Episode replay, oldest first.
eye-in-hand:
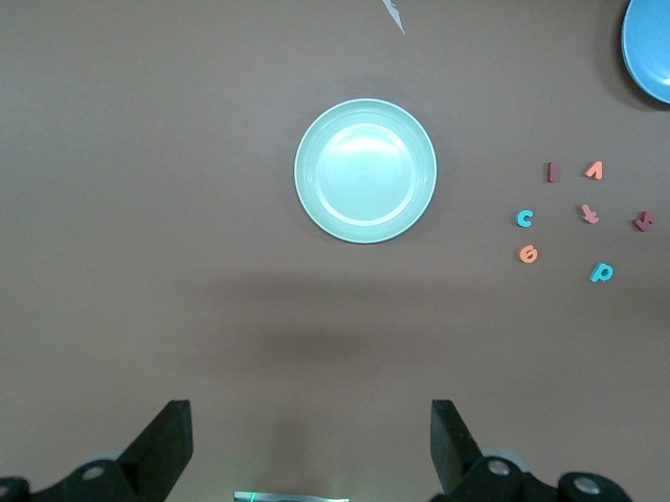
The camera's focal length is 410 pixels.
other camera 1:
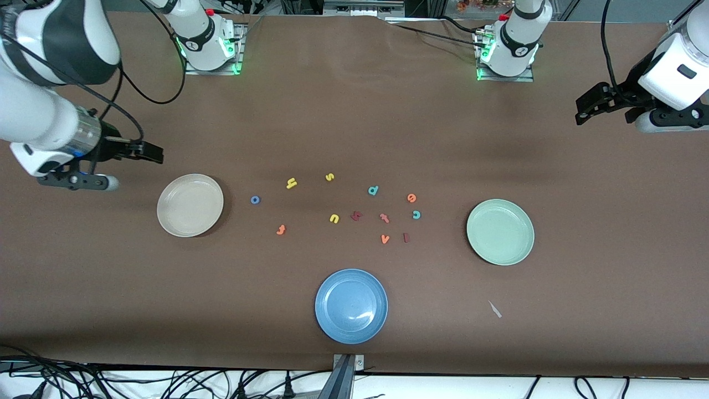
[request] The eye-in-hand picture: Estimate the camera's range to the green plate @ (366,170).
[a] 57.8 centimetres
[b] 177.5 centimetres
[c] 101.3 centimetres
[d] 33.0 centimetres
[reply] [a]
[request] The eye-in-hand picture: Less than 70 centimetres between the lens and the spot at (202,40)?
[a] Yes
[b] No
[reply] [a]
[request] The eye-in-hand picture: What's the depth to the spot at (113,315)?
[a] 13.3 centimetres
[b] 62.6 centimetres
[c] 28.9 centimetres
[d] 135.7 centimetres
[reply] [b]
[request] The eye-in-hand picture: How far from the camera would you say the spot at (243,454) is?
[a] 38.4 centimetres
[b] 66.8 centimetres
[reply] [b]
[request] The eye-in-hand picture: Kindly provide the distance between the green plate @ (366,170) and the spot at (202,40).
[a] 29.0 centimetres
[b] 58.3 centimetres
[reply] [a]
